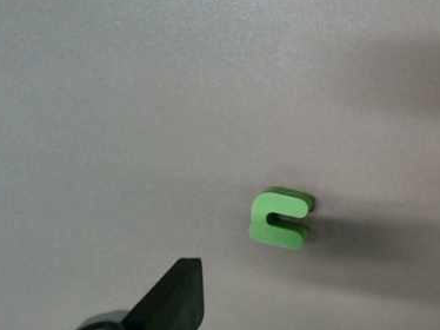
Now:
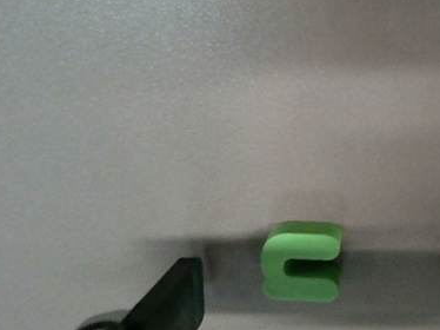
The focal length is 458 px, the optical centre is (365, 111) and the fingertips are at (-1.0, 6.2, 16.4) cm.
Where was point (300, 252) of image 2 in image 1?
[279, 208]
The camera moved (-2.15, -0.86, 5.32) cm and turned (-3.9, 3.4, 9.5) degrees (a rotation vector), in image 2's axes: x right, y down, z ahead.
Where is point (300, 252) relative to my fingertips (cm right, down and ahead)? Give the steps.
Match in image 1: (279, 208)
Lens distortion: small
With the camera's turn undone = (279, 208) rotated by (3.9, -3.4, -9.5) degrees = (267, 192)
Shift in y = 192 - 252 = -60 px
Pixels from centre = 192 - 111 = 81 px
Depth = (focal length · move down - pixels from centre · move ahead) / shift = (458 · (-0.86) - 81 · 5.32) / (-60) = (-393.88 - 430.92) / (-60) = -824.8 / (-60) = 13.7 cm
Right of the camera = (x - centre x) · depth / focal length = (300 - 365) · 13.7 / 458 = -1.9 cm
Down from the camera = (y - centre y) · depth / focal length = (252 - 111) · 13.7 / 458 = 4.2 cm
Offset = (right, down, depth) - fingertips = (-1.9, 4.2, 13.7) - (-1.0, 6.2, 16.4) = (-0.9, -2.0, -2.7) cm
Between the fingers? no
